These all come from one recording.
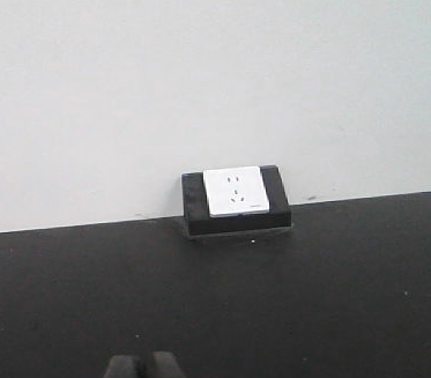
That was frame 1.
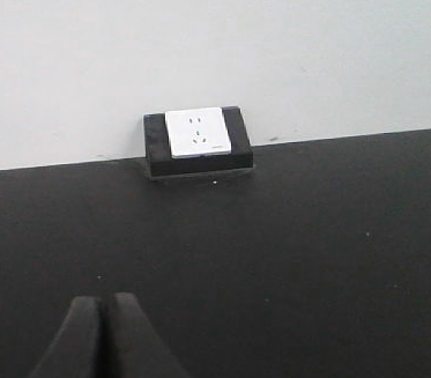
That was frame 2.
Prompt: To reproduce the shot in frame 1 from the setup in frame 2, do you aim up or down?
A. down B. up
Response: B

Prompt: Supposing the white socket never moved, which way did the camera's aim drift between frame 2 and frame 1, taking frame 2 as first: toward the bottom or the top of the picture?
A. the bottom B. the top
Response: B

